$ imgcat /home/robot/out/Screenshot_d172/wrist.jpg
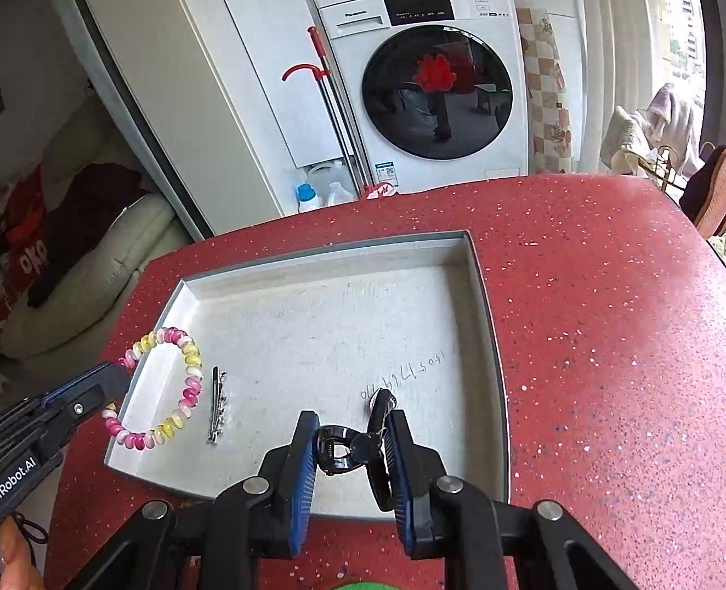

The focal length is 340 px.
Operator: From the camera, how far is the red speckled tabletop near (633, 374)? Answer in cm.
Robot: I'd estimate 17.8 cm.
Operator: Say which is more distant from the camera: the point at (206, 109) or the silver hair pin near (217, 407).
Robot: Farther: the point at (206, 109)
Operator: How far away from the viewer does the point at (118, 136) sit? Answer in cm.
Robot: Somewhere near 99.1 cm.
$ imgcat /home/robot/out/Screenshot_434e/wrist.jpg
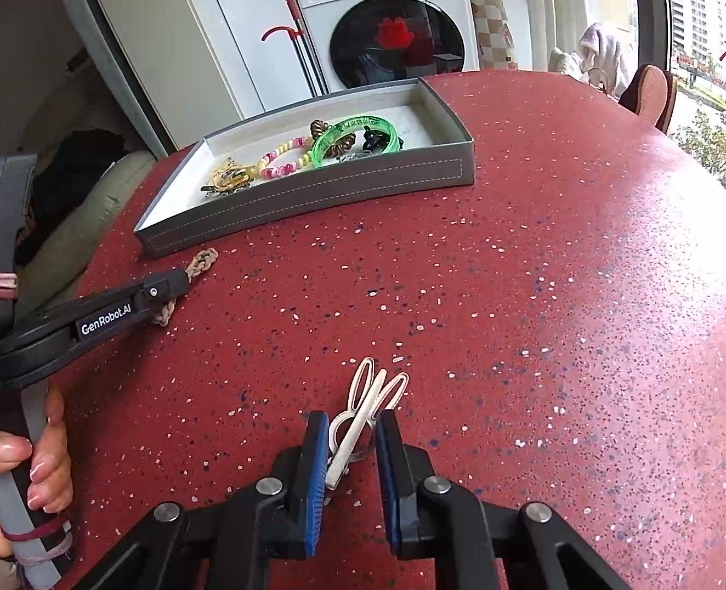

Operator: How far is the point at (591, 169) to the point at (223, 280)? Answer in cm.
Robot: That's roughly 31.6 cm.
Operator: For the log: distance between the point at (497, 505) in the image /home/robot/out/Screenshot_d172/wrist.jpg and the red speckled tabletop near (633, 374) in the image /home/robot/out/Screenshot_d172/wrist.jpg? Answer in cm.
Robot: My estimate is 19.1 cm.
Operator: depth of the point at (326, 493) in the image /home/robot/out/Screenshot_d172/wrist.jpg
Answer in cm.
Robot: Roughly 17.9 cm.
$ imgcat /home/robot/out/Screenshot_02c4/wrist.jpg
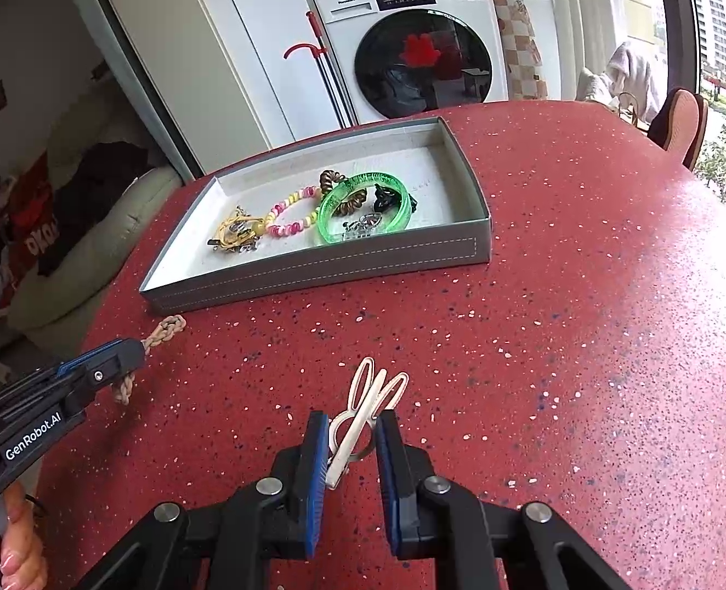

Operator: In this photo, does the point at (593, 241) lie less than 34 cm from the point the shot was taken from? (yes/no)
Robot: Yes.
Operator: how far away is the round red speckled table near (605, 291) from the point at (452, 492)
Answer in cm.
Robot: 18.5 cm
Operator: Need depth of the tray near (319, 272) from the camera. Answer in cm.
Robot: Approximately 23.4 cm.
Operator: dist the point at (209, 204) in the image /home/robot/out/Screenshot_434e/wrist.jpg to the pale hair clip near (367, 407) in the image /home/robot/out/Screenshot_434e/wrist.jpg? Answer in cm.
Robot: Just about 20.1 cm.
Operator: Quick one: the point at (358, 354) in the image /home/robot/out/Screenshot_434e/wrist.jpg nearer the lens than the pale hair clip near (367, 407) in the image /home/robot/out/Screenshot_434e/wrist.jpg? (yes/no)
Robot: No.
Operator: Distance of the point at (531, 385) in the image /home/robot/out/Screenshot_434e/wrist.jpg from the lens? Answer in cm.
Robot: Its depth is about 13.6 cm.
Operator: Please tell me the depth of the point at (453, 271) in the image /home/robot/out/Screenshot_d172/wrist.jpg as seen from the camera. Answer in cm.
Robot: Close to 27.9 cm.
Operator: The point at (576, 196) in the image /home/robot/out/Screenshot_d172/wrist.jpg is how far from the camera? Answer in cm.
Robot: Depth: 32.3 cm.
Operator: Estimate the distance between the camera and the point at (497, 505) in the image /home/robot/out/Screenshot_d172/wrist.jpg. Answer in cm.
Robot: Its depth is about 6.9 cm.
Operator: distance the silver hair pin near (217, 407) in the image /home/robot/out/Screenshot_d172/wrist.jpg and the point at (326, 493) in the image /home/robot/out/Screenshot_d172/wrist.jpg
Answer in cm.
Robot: roughly 11.4 cm
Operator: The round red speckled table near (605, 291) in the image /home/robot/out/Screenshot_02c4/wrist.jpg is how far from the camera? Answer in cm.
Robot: The depth is 17.9 cm.
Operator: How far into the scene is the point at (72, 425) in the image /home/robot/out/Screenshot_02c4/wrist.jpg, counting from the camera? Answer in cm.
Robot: Its depth is about 9.4 cm.
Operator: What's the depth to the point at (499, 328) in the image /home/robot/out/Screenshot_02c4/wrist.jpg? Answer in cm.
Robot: 18.4 cm.
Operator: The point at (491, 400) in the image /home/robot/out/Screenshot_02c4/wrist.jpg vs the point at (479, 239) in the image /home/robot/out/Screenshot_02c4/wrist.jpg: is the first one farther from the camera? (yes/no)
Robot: No.
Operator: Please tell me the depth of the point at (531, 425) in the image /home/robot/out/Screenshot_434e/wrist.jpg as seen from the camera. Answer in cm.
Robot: Estimated at 12.4 cm.
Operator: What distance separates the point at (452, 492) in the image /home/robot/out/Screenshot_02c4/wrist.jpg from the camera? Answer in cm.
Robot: Its depth is about 6.5 cm.
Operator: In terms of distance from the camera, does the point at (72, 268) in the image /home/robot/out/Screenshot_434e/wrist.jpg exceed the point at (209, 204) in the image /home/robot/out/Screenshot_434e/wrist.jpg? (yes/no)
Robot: Yes.
